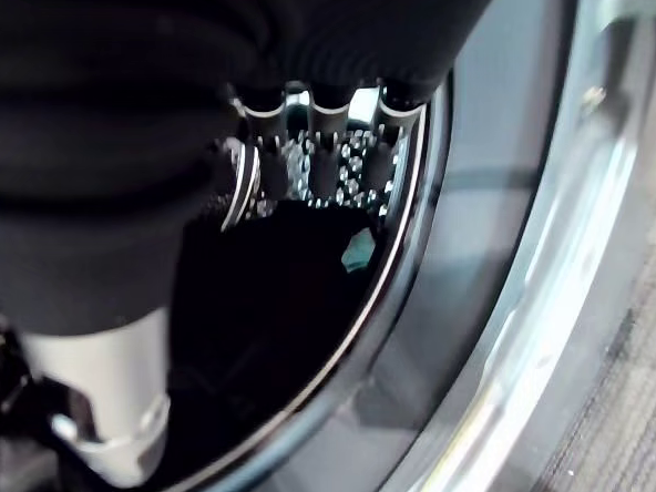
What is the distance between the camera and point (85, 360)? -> 6.6 cm
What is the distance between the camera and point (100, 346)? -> 6.6 cm
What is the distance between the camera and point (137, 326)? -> 6.9 cm
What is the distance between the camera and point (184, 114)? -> 5.5 cm
